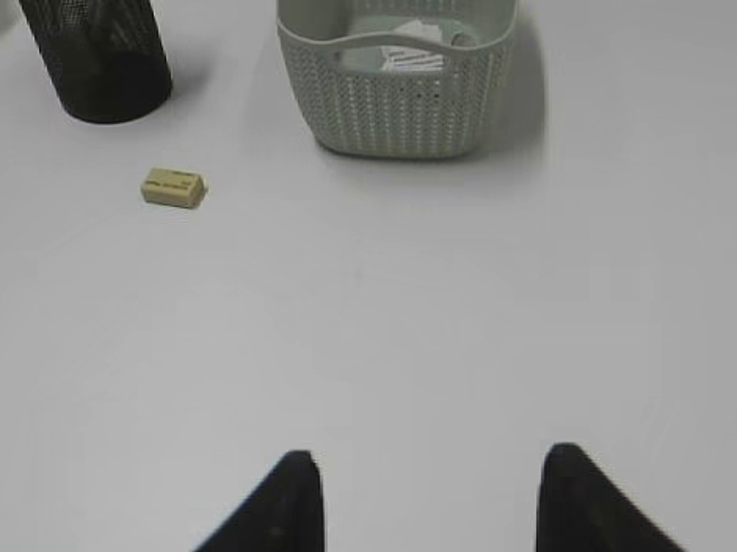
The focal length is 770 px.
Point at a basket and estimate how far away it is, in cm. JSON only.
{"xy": [402, 110], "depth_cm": 48.3}
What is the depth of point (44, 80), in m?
0.566
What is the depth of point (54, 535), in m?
0.358
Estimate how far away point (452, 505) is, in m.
0.372
